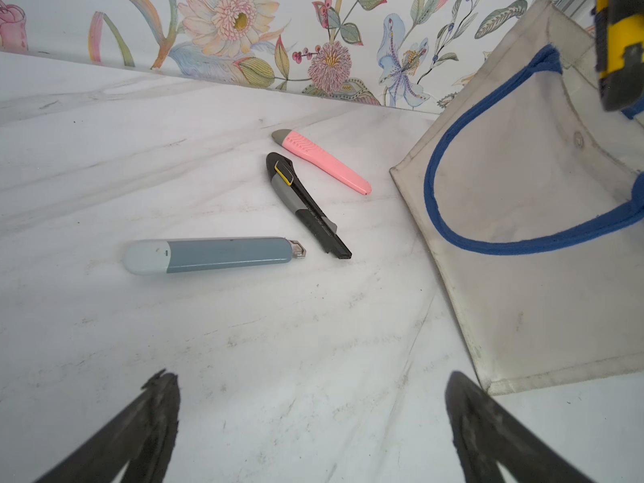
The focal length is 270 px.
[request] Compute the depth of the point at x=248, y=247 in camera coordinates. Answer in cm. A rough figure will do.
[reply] 26
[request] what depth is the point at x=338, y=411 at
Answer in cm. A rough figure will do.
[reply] 23
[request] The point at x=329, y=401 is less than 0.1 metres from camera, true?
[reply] no
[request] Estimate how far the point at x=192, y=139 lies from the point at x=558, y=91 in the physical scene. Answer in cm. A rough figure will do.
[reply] 37
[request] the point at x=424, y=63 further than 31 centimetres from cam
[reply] yes
